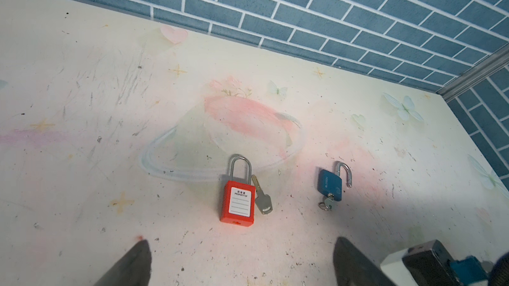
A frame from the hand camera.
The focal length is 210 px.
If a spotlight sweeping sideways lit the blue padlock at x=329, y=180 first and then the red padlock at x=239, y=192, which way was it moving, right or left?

left

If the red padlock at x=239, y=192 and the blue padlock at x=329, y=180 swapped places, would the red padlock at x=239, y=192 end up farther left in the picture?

no

